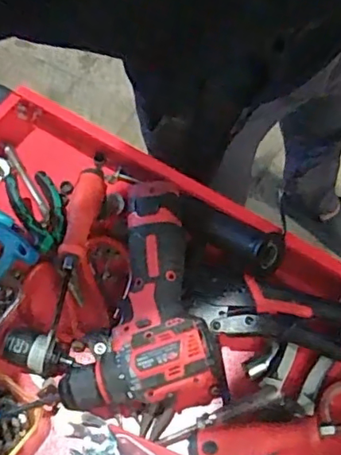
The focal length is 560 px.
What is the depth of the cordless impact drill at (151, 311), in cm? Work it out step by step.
Edge pixels: (142, 182), (142, 403)
Physical span across the line of sight ≈ 21.4 cm
Span in the image = 403 − 182 = 221 px
Depth = focal length × physical span / span in the image = 560 × 21.4 / 221 = 54.2 cm
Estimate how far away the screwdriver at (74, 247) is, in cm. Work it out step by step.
Edge pixels: (105, 160), (48, 332)
Physical span across the line of sight ≈ 19.1 cm
Span in the image = √((105 − 48)² + (332 − 160)²) = 181 px
Depth = focal length × physical span / span in the image = 560 × 19.1 / 181 = 59.1 cm
